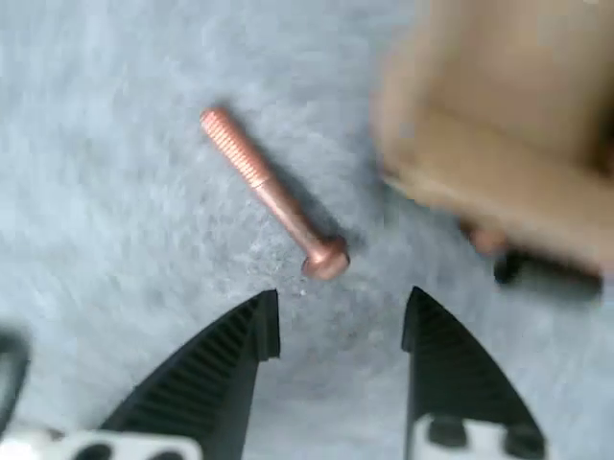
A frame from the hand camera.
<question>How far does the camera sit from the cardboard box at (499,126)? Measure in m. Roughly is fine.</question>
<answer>0.14 m</answer>
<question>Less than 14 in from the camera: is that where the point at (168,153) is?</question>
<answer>Yes</answer>
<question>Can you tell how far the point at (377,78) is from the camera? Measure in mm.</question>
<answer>140 mm</answer>
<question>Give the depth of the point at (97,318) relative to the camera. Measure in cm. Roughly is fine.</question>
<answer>20 cm</answer>
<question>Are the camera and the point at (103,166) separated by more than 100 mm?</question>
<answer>Yes</answer>
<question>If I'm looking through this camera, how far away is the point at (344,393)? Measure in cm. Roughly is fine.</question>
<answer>22 cm</answer>
